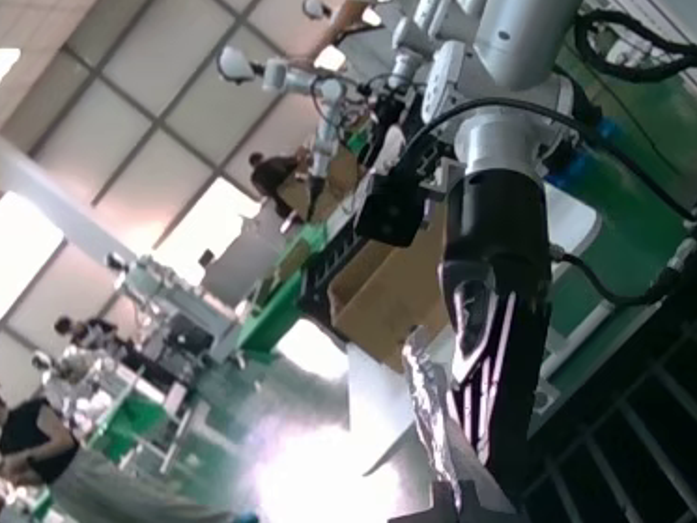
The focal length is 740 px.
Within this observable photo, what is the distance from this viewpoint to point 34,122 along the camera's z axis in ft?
23.36

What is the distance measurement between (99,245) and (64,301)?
712 millimetres

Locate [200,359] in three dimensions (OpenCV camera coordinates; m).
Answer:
(-1.322, 0.882, 6.794)

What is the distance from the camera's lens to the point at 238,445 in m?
4.59

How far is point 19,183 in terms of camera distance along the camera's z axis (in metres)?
6.88

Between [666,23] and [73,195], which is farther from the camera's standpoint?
[73,195]

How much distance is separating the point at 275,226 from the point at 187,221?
100.3 cm

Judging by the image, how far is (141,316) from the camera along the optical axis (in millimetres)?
7186

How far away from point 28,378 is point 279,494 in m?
4.77

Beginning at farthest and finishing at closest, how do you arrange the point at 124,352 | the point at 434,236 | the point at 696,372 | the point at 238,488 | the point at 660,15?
the point at 124,352
the point at 238,488
the point at 660,15
the point at 434,236
the point at 696,372

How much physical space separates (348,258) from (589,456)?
3.480ft

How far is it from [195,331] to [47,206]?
180.0 cm

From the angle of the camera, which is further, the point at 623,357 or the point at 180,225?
the point at 180,225

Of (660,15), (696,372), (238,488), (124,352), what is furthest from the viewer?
(124,352)

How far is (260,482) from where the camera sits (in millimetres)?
3791

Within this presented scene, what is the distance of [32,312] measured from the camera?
284.79 inches

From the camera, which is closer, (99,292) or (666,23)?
(666,23)

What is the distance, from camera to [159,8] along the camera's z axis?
682.4cm

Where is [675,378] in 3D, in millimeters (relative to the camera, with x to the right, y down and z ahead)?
(241, 86, 526)

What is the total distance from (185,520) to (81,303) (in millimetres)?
4293

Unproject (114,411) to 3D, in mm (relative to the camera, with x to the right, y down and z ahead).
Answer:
(-1800, 1161, 5869)

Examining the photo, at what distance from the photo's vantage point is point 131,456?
18.639 ft

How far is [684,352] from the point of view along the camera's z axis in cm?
53.7
